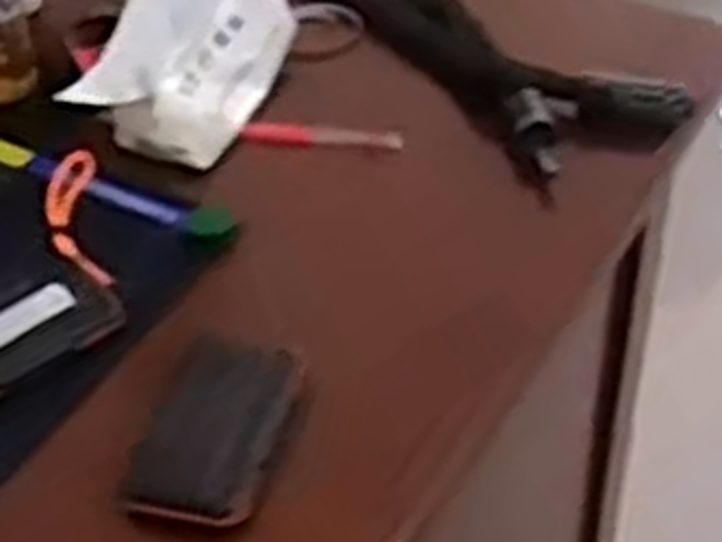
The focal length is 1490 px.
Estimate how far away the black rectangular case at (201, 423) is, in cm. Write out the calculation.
Edges: (256, 344), (173, 526)
Actual span ≈ 11.4 cm
Apparent span = √((256 - 173)² + (526 - 344)²) = 200 px
Depth = focal length · actual span / apparent span = 1490 · 11.4 / 200 = 84.9 cm
